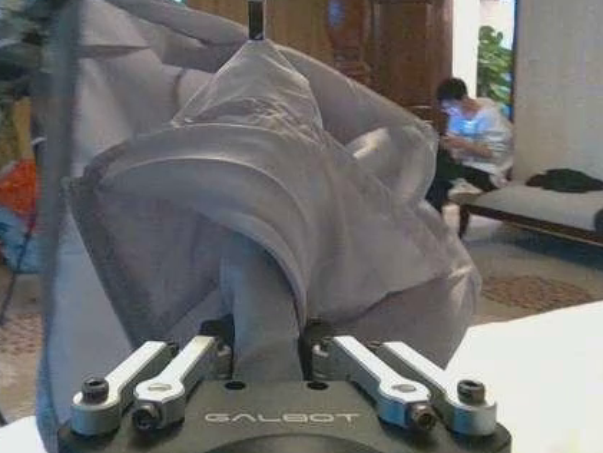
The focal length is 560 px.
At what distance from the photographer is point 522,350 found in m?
0.93

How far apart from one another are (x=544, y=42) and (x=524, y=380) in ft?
13.50

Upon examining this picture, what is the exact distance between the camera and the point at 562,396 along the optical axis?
79.1 centimetres

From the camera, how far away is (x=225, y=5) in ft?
16.72

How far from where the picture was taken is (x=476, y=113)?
3890 millimetres

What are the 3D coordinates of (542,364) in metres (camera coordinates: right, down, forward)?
(0.352, 0.203, 0.879)

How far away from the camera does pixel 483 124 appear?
385.0 cm

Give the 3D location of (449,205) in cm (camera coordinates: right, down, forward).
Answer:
(110.1, -16.1, 439.3)

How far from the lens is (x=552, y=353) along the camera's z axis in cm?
91.8

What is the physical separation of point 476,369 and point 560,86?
3.96 m

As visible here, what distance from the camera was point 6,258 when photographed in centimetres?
331.1

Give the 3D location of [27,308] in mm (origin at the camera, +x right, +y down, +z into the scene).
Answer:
(-1387, 422, 2715)

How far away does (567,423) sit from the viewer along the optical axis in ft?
2.41

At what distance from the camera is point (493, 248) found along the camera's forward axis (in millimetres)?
4006
